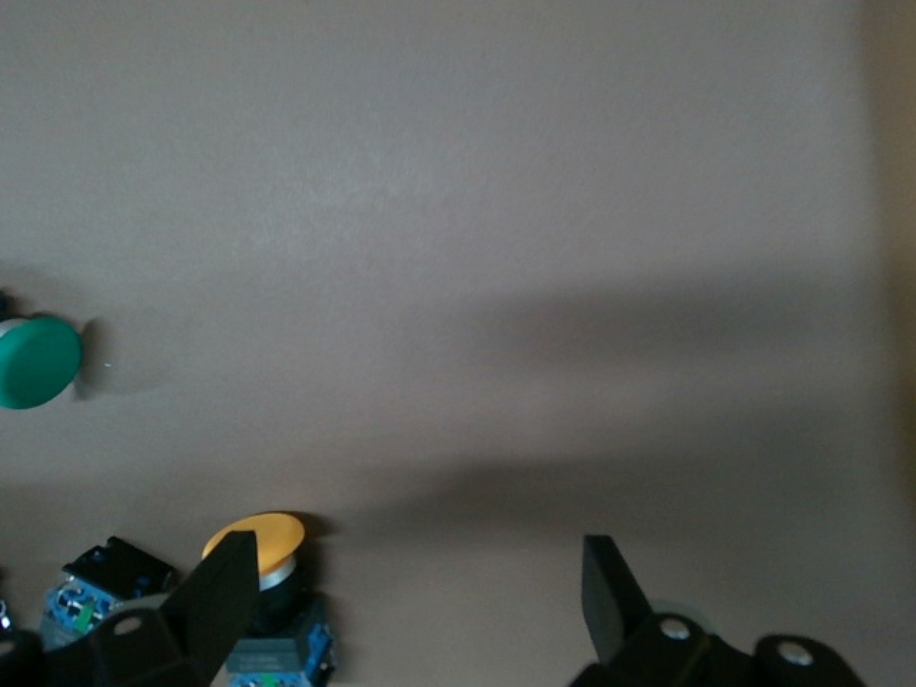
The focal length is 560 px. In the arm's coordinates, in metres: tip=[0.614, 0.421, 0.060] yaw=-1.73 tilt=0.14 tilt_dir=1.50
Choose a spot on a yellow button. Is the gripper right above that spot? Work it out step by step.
Yellow button: pixel (278, 530)
Spot straight below the gripper: (454, 474)
Gap right in the image ~ -0.069 m
Gap up in the image ~ -0.020 m
Image right, in the arm's axes = (cos(yaw), sin(yaw)) = (cos(-1.73), sin(-1.73)) = (-0.159, -0.987)
Image up, in the arm's axes = (-sin(yaw), cos(yaw)) = (0.987, -0.159)
Move = gap right * image right + gap up * image up = -0.069 * (-0.159, -0.987) + (-0.020) * (0.987, -0.159) = (-0.009, 0.071) m
New position = tip + move = (0.614, 0.421) + (-0.009, 0.071) = (0.605, 0.492) m
Distance to move = sqrt((-0.009)**2 + 0.071**2) = 0.072 m
Lined up (within 0.02 m)? 0.072 >= 0.02, so no
